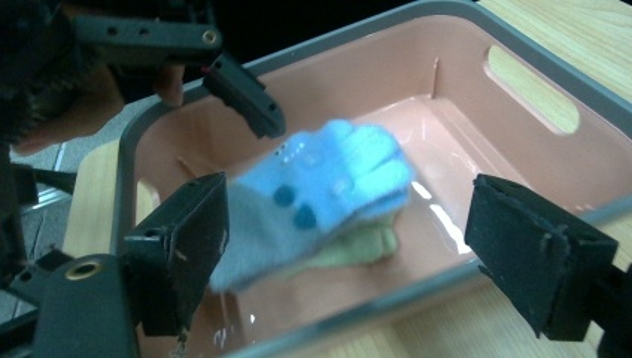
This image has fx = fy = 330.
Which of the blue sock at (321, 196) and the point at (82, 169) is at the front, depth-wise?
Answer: blue sock at (321, 196)
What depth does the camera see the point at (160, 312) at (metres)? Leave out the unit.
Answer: 0.066
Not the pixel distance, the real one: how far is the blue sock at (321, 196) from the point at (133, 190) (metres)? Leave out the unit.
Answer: 0.120
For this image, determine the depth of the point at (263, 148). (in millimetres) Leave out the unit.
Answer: 294
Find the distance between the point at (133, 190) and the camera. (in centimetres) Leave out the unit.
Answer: 20.4
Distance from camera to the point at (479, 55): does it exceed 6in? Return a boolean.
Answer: True
